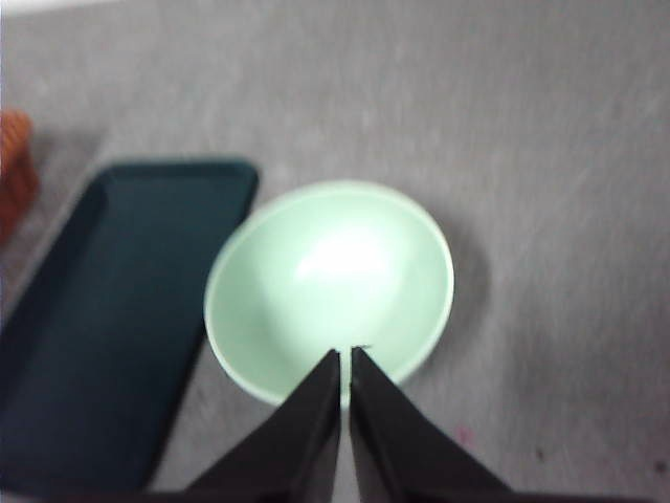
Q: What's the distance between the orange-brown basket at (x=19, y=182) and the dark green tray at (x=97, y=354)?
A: 19.2 centimetres
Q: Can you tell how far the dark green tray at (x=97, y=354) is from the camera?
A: 31.1 centimetres
